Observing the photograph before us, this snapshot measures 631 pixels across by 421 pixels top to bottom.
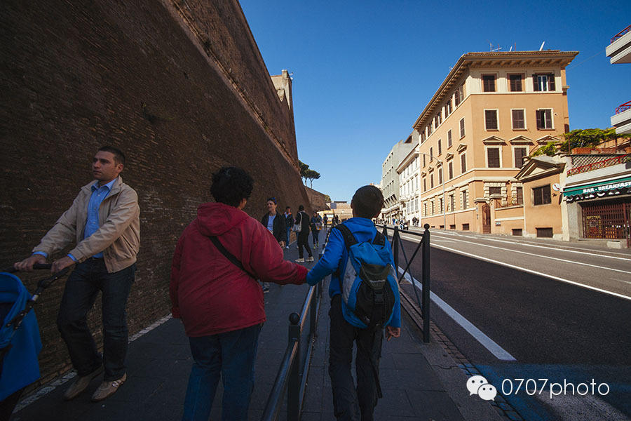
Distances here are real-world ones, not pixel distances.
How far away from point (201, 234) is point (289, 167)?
2365cm

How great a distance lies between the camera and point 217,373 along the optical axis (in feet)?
5.56

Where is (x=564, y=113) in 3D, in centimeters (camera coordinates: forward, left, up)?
(2886, -2601, 1016)

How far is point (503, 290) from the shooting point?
6062 mm

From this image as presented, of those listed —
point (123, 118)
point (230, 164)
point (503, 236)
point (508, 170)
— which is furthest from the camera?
point (508, 170)

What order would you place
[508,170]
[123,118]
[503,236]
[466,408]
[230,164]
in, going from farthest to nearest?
[508,170]
[503,236]
[230,164]
[123,118]
[466,408]

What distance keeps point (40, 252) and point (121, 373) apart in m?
1.32

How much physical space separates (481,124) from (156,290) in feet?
108

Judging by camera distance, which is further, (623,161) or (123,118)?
(623,161)

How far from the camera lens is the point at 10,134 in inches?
105

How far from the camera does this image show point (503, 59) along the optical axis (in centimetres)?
2848

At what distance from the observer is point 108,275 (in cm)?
240

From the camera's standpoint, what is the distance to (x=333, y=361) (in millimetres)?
2014

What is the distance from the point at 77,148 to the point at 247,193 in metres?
2.93

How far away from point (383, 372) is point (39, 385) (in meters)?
3.28

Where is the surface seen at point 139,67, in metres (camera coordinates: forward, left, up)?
(5.29, 3.37, 2.74)

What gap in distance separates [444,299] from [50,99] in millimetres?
6792

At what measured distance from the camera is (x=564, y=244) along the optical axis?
15.8 m

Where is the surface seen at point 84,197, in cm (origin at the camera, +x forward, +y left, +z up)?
(245, 205, 12)

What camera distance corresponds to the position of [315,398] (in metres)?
2.51

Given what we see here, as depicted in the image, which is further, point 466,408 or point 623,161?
point 623,161

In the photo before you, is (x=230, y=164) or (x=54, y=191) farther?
(x=230, y=164)

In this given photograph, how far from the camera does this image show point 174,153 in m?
5.71
